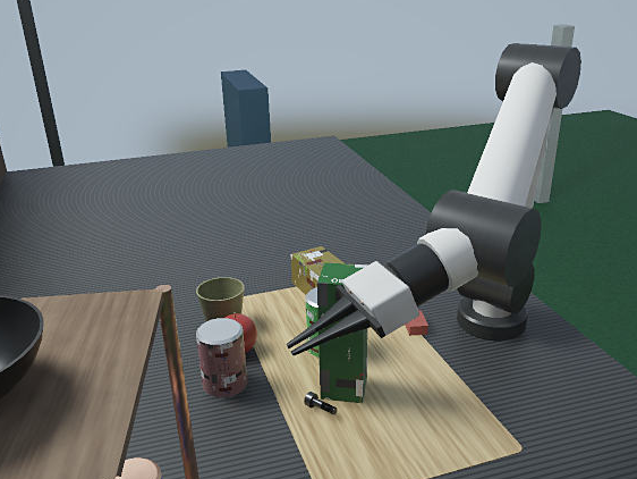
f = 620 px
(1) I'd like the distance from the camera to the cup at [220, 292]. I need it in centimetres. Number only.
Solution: 119.7
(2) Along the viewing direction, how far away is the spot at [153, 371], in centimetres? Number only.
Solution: 105.8
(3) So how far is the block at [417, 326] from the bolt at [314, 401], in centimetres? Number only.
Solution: 27.5
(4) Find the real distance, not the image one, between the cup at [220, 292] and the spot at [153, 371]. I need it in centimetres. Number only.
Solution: 21.0
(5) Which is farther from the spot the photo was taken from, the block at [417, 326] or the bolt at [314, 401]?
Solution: block
